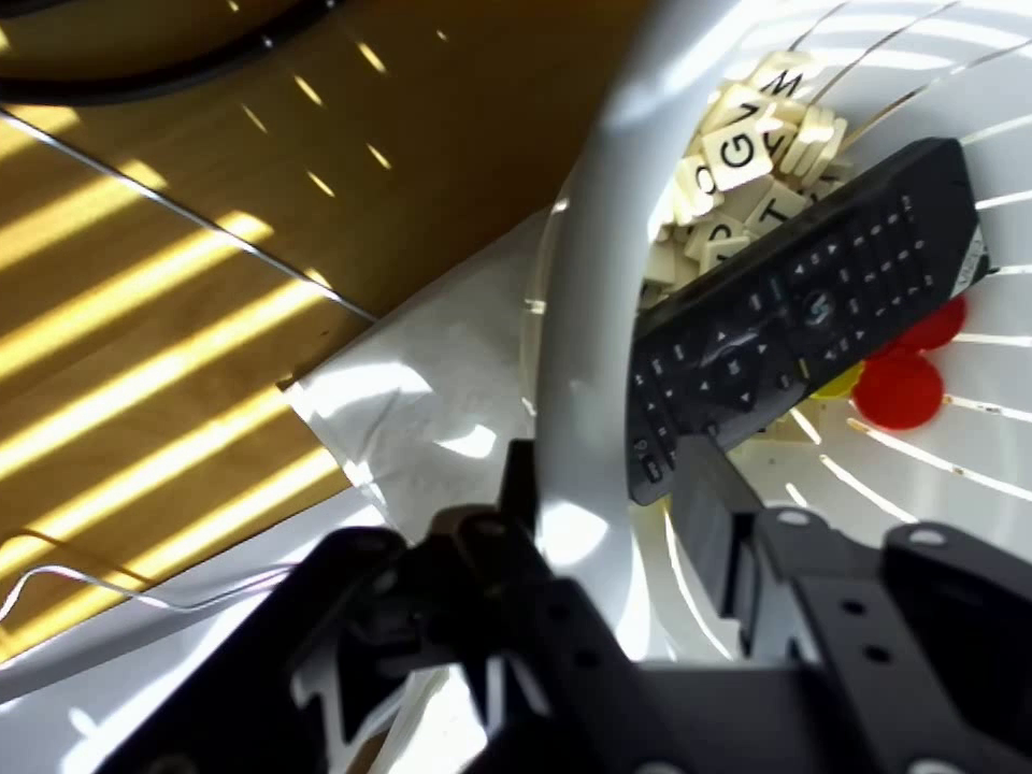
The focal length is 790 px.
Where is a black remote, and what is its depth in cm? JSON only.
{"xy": [801, 302], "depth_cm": 25.4}
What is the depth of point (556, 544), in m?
0.142
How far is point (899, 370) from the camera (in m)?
0.299
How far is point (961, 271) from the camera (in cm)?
27.0
